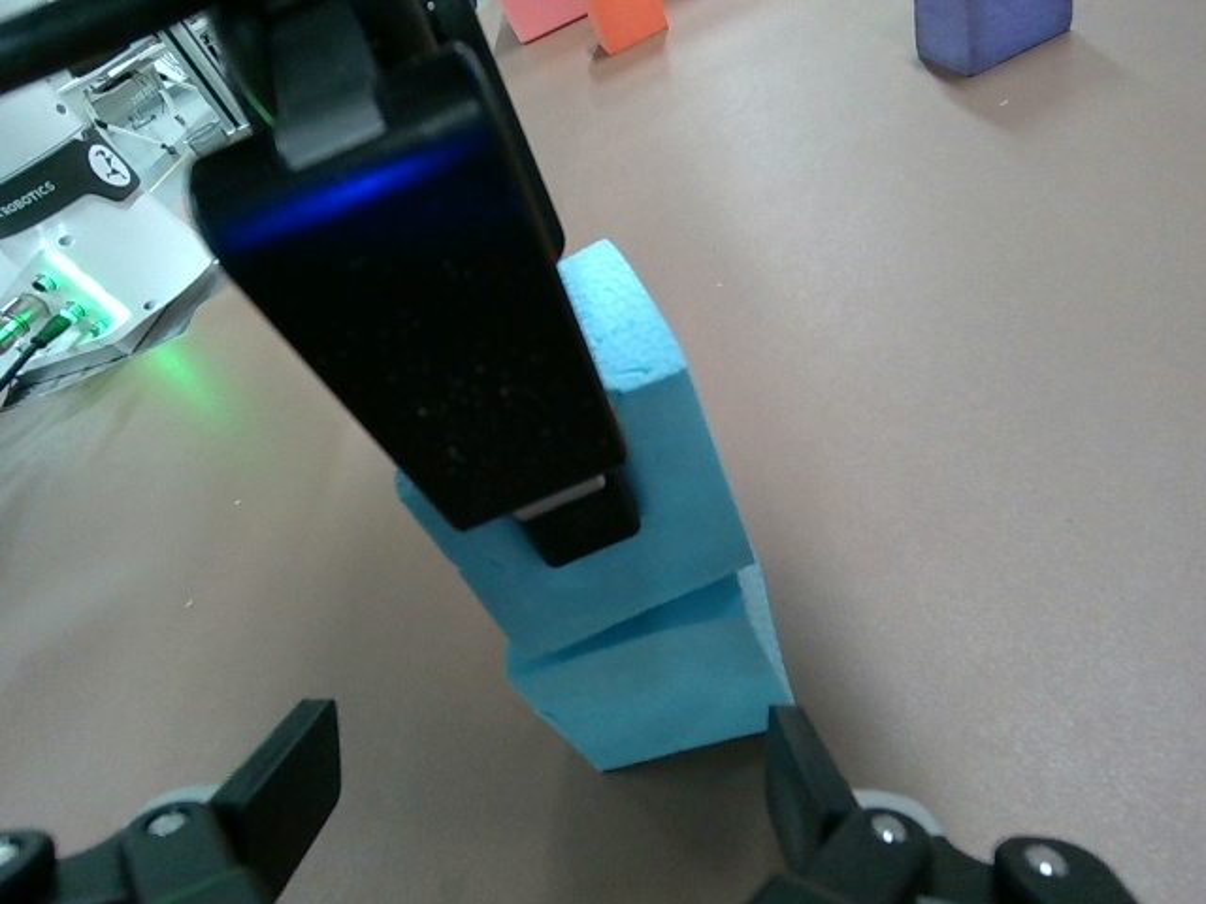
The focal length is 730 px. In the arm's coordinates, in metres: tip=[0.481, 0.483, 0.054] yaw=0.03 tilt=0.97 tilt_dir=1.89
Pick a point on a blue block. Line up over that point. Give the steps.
Blue block: pixel (965, 36)
Spot straight below the gripper: (656, 814)
Gap right in the picture ≈ 0.210 m
Gap up in the picture ≈ 0.358 m
Picture right, in the arm's axes = (cos(yaw), sin(yaw)) = (cos(0.03), sin(0.03)) = (1.000, 0.030)
Picture up, in the arm's axes = (-sin(yaw), cos(yaw)) = (-0.030, 1.000)
Move = gap right × picture right + gap up × picture up = 0.210 × (1.000, 0.030) + 0.358 × (-0.030, 1.000) = (0.199, 0.364) m
Target = tip + move = (0.481, 0.483) + (0.199, 0.364) = (0.680, 0.847) m
Length of the move = √(0.199² + 0.364²) = 0.415 m
Already lined up (within 0.02 m)? 0.415 ≥ 0.02, so no
